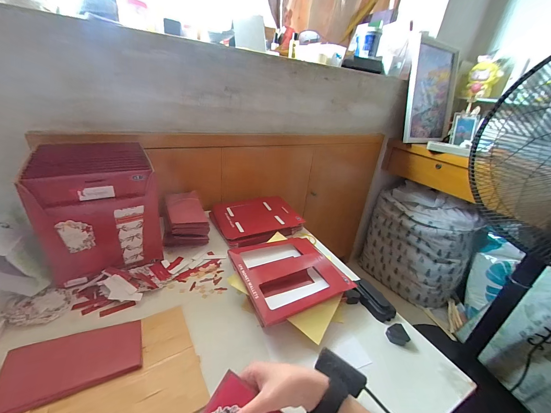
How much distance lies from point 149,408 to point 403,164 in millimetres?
1319

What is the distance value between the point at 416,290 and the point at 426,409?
0.939 meters

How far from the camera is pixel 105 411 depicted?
34.0 centimetres

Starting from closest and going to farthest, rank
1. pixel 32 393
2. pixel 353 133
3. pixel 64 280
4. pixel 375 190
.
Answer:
pixel 32 393 < pixel 64 280 < pixel 353 133 < pixel 375 190

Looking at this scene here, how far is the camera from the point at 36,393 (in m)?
0.340

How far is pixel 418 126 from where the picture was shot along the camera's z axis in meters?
1.320

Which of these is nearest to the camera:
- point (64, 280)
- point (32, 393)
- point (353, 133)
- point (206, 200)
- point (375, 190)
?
point (32, 393)

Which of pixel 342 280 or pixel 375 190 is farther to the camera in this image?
pixel 375 190

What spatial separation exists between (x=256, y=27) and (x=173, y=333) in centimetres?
98.5

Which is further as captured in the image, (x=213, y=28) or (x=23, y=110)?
(x=213, y=28)

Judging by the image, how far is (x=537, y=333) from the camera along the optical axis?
817 millimetres

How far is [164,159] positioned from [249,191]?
0.407 m

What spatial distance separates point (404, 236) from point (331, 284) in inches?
35.21

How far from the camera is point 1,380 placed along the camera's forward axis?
0.343 m

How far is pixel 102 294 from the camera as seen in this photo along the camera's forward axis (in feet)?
1.590

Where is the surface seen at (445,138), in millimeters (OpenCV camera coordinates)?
(852, -341, 1212)

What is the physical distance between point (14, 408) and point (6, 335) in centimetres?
13.2

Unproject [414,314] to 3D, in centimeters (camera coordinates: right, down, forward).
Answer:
(74.2, 57.7, 129.0)

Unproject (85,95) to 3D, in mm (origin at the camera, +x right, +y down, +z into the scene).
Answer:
(-462, -270, 588)

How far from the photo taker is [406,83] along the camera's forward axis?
1096 mm

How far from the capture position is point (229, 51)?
0.697 m

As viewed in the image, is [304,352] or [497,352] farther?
[497,352]

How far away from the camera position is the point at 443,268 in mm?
1162
